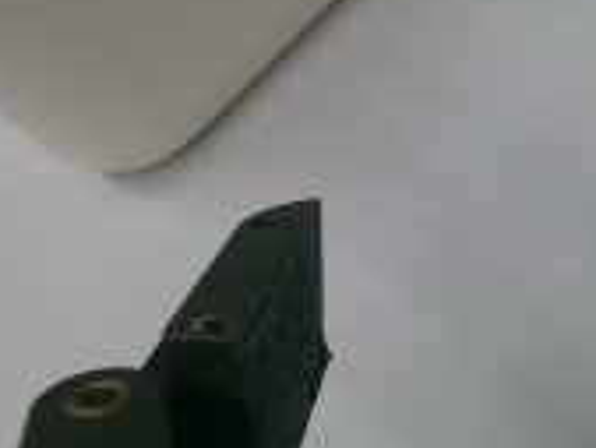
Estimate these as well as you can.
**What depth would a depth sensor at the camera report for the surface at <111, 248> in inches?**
10.0 inches

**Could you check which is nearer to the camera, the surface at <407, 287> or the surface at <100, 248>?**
the surface at <407, 287>

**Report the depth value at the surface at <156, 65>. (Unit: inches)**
8.9 inches

